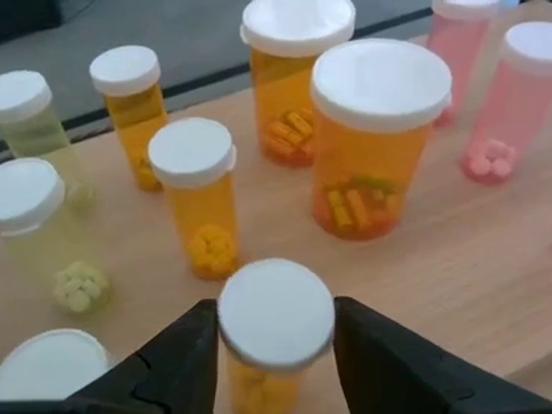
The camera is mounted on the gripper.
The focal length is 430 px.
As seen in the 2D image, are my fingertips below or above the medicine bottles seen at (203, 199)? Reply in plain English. In the 2D image, the fingertips are below the medicine bottles seen at (203, 199).
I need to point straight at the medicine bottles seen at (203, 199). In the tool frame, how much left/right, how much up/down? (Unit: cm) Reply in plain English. The alignment correction needed for the medicine bottles seen at (203, 199) in gripper coordinates is 2 cm left and 2 cm up.
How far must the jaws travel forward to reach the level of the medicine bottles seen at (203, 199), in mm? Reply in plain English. Projected onto the approach axis, the distance from the fingertips to the medicine bottles seen at (203, 199) comes to 41 mm.
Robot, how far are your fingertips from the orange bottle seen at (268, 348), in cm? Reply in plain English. Straight-line range from the fingertips to the orange bottle seen at (268, 348): 2 cm.
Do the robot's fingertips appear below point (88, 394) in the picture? No.
